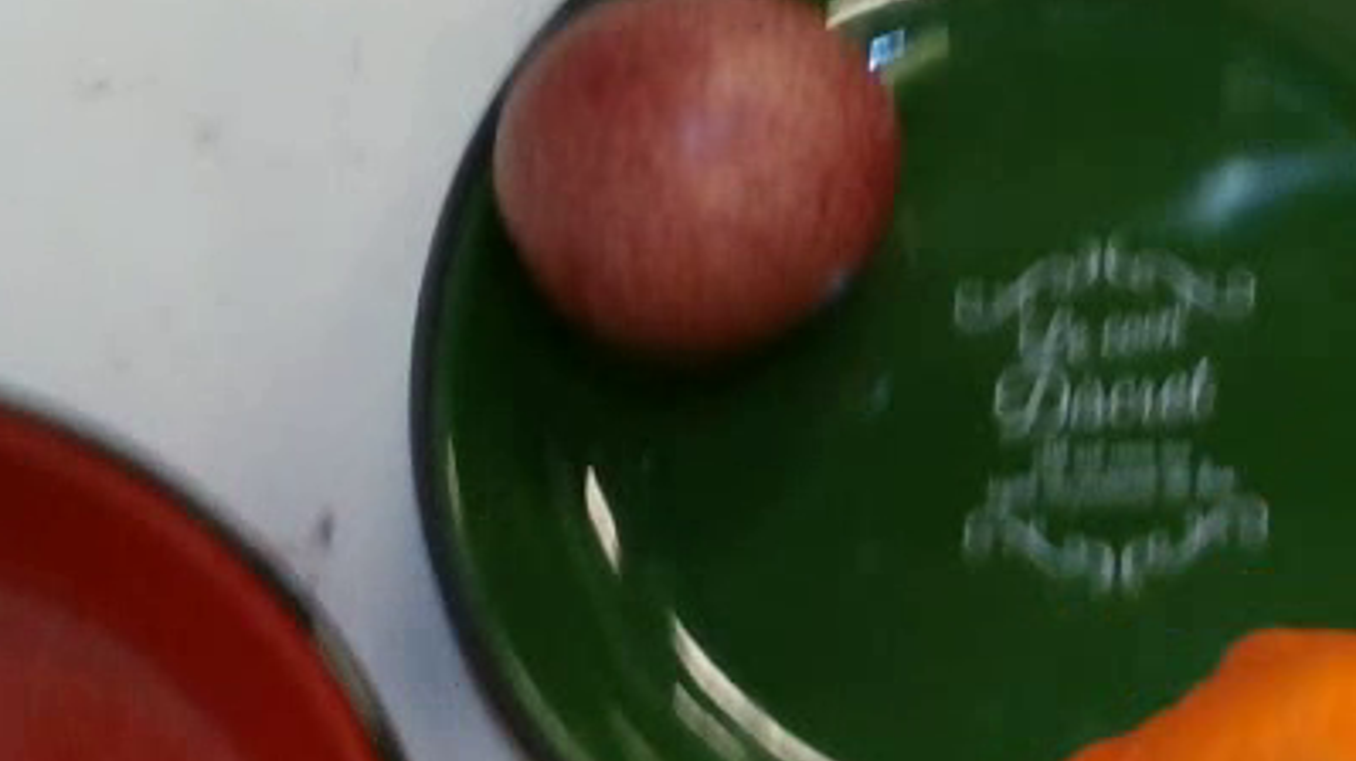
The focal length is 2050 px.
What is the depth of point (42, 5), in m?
0.41
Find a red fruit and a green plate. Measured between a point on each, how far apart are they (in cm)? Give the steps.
Red fruit: pixel (694, 140), depth: about 32.4 cm
Green plate: pixel (1313, 283), depth: about 37.5 cm
Offset across the image: about 10.7 cm
Depth offset = 37.5 - 32.4 = 5.1 cm
Total distance = sqrt(offset across the image^2 + depth offset^2) = sqrt(10.7^2 + 5.1^2) = 11.9 cm
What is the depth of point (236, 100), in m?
0.40
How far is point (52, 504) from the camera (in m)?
0.35
